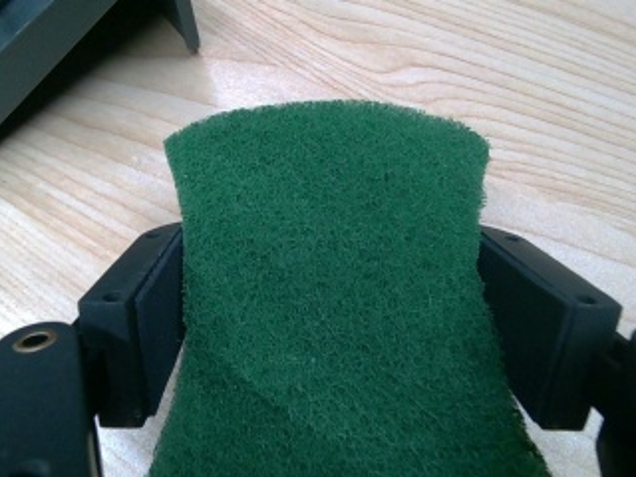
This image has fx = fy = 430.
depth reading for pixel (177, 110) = 13.6 centimetres
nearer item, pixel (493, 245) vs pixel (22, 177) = pixel (493, 245)
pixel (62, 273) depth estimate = 11.3 centimetres
